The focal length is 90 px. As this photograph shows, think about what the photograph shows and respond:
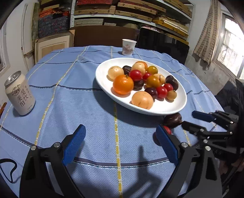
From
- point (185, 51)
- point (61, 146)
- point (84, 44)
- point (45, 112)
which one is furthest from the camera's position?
point (185, 51)

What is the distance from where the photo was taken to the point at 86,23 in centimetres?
86.5

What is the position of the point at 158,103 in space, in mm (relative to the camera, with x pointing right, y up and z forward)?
(91, -8, 211)

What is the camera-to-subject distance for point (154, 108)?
0.20 metres

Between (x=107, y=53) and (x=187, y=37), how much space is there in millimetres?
1646

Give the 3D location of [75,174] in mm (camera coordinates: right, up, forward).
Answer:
(-65, -106, 91)

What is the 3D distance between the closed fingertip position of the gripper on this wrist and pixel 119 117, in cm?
4.8

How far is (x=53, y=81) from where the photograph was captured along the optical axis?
22.2 centimetres

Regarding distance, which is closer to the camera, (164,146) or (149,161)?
(164,146)

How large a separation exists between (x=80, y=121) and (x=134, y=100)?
0.345 ft

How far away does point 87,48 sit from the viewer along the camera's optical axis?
0.46m

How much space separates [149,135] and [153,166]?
0.06 meters

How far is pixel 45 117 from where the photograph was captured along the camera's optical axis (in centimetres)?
14.4

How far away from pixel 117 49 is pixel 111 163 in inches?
21.65

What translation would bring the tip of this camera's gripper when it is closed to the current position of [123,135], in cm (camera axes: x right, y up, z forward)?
(0.5, -2.5, 2.4)

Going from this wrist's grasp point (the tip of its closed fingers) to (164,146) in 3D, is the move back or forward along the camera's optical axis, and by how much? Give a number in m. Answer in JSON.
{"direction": "back", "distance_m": 0.050}

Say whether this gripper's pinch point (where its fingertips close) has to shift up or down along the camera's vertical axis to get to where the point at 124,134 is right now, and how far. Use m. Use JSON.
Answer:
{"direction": "down", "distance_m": 0.024}

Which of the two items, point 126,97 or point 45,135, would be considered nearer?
point 45,135

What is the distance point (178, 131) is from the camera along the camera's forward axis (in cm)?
17.0

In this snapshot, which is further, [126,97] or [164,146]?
[126,97]

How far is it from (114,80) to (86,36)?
117.4cm

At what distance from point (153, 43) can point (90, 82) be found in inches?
49.58

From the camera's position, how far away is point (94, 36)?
38.36 inches

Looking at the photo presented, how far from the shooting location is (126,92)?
19.6 cm

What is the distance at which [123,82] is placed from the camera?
0.19 meters

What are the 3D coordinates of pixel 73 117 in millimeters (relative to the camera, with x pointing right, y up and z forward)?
(-88, -31, 159)

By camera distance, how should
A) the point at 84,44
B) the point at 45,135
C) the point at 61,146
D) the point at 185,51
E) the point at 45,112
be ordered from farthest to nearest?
the point at 185,51
the point at 84,44
the point at 45,112
the point at 45,135
the point at 61,146
